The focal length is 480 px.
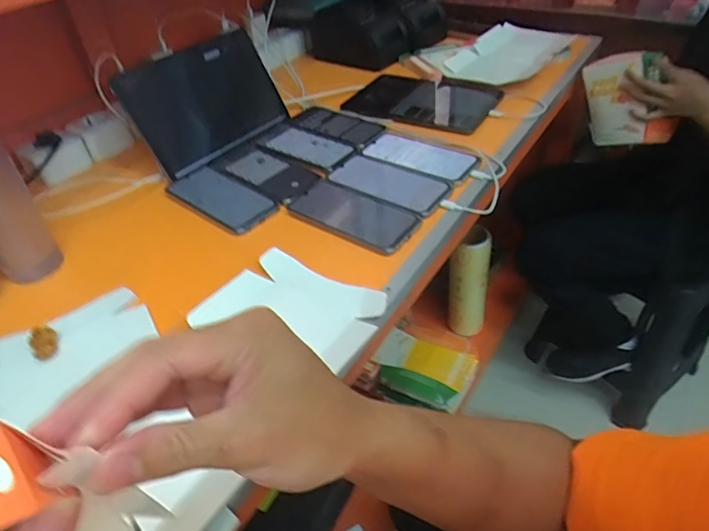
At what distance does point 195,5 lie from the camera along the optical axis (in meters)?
0.905

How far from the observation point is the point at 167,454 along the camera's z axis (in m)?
0.179

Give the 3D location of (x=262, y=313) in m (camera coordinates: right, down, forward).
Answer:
(-0.042, 0.022, 0.221)

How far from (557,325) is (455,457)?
3.569 ft

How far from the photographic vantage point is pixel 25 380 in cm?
46.0

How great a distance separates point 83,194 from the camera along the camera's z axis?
672mm

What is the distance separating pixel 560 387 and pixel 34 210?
1.322 meters

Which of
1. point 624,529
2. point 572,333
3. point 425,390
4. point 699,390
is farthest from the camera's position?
point 699,390

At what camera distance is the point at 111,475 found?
0.169m

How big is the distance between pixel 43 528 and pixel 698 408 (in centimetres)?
166.2

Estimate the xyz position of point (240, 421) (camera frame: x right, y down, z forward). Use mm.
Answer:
(-46, 64, 195)

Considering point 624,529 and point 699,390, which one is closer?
point 624,529

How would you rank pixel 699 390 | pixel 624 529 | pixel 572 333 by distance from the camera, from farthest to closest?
pixel 699 390
pixel 572 333
pixel 624 529

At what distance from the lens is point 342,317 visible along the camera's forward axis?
0.508m

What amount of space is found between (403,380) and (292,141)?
0.555m

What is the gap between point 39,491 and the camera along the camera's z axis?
15.9cm

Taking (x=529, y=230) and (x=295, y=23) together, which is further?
(x=529, y=230)

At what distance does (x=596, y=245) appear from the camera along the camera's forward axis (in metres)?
1.211

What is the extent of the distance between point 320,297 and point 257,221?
6.19 inches

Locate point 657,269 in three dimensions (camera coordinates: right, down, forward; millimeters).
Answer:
(765, 9, 1206)

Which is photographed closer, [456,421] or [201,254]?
[456,421]

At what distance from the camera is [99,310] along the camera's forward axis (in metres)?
0.517

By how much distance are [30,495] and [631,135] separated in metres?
1.117
